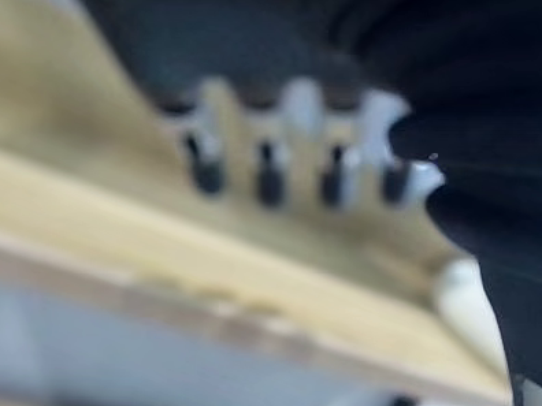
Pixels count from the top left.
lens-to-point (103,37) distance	4.1 inches
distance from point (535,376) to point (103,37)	4.7 inches
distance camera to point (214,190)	6.6 inches
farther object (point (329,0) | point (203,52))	point (203,52)
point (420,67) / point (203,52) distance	2.0 inches
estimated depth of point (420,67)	2.6 inches
